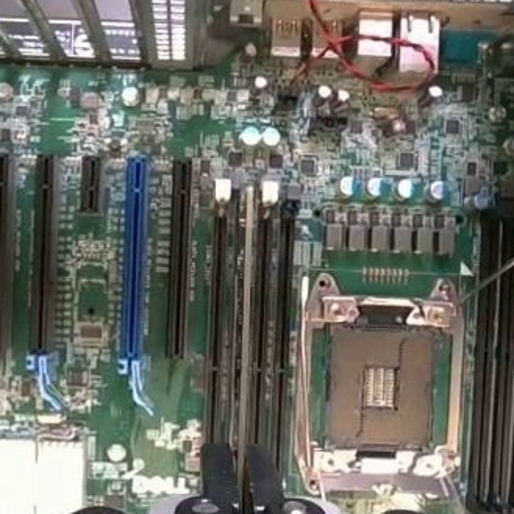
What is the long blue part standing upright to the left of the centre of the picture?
It is an expansion card slot on the board.
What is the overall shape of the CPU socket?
Roughly square
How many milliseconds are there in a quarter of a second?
There are 250 milliseconds in a quarter of a second.
What's the minimum gripper opening that fits around the CPU socket at column 385, row 381?
3.0 inches.
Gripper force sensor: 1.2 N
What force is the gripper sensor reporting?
The gripper sensor is reporting 1.2 N.
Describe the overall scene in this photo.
A green computer motherboard is seen from above, with long slots, small electronic components and an empty CPU socket on the right. Dark gripper fingers reach in from the bottom edge, around a thin upright strip. A red wire loops near the metal connectors at the top.
